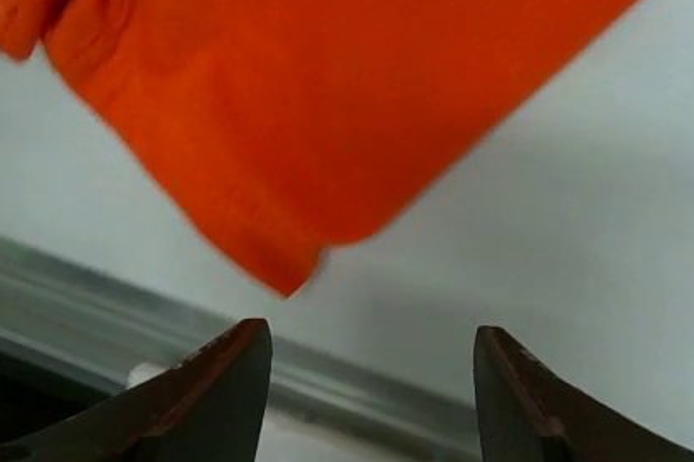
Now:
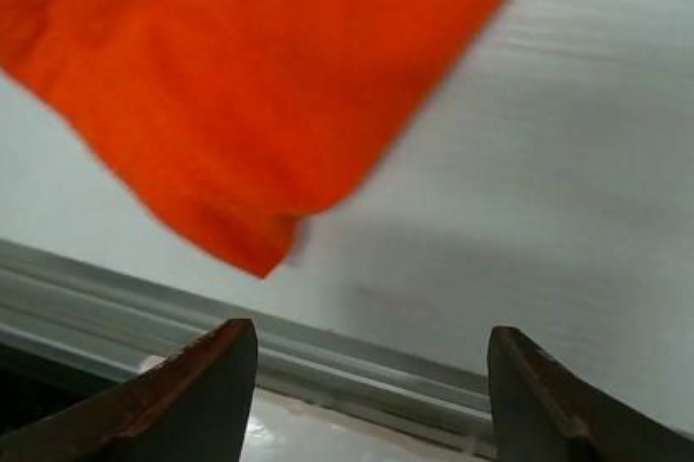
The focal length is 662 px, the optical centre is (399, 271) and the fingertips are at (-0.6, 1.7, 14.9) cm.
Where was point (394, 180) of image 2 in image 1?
[413, 227]
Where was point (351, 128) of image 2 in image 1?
[390, 174]
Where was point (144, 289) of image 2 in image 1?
[134, 298]
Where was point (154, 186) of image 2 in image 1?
[198, 204]
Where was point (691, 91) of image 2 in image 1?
[673, 185]
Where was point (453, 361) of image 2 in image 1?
[429, 385]
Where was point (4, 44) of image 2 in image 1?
[73, 61]
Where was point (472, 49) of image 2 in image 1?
[503, 123]
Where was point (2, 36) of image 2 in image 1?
[74, 54]
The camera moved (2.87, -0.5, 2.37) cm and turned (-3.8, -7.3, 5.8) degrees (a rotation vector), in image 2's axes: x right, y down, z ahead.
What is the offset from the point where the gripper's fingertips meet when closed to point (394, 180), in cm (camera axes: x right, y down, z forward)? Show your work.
In image 1: (413, 227)
Lens distortion: small
With the camera's turn undone = (413, 227) rotated by (3.8, 7.3, -5.8) degrees = (491, 176)
Disparity in x = 491 − 394 = 97 px
Pixels from centre = 491 − 399 = 92 px
Depth = (focal length × move right − pixels from centre × move ahead) ÷ disparity = (662 × 2.87 − 92 × 2.37) ÷ 97 = (1899.94 − 218.04) ÷ 97 = 1681.9 ÷ 97 = 17.3 cm
Right of the camera = (x − centre x) × depth ÷ focal length = (394 − 399) × 17.3 ÷ 662 = -0.1 cm
Down from the camera = (y − centre y) × depth ÷ focal length = (180 − 271) × 17.3 ÷ 662 = -2.4 cm
From the fingertips = (right, down, depth) − fingertips = (-0.1, -2.4, 17.3) − (-0.6, 1.7, 14.9) = (0.5, -4.1, 2.4) cm
If I closed now, would that point be between the fingertips? no
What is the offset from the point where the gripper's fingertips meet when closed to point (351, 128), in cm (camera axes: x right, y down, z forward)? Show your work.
In image 1: (390, 174)
Lens distortion: small
With the camera's turn undone = (390, 174) rotated by (3.8, 7.3, -5.8) degrees = (463, 125)
Disparity in x = 463 − 351 = 112 px
Pixels from centre = 463 − 399 = 64 px
Depth = (focal length × move right − pixels from centre × move ahead) ÷ disparity = (662 × 2.87 − 64 × 2.37) ÷ 112 = (1899.94 − 151.68) ÷ 112 = 1748.26 ÷ 112 = 15.6 cm
Right of the camera = (x − centre x) × depth ÷ focal length = (351 − 399) × 15.6 ÷ 662 = -1.1 cm
Down from the camera = (y − centre y) × depth ÷ focal length = (128 − 271) × 15.6 ÷ 662 = -3.4 cm
From the fingertips = (right, down, depth) − fingertips = (-1.1, -3.4, 15.6) − (-0.6, 1.7, 14.9) = (-0.5, -5.1, 0.7) cm
If I closed now, would that point be between the fingertips? no
